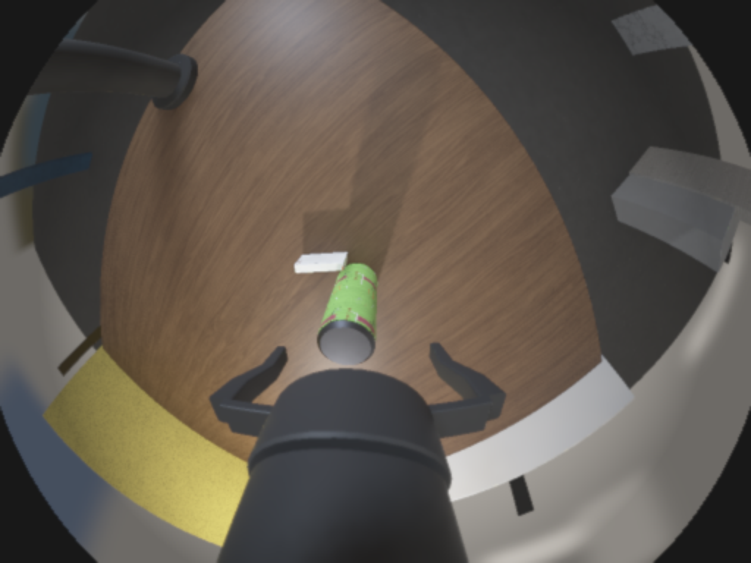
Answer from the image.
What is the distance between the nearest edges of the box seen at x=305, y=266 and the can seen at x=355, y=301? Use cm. 0.6
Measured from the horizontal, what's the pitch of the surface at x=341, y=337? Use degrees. 0
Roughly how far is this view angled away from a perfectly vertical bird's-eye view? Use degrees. 26
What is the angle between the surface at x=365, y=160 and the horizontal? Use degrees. 0
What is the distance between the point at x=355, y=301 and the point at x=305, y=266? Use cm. 9.0
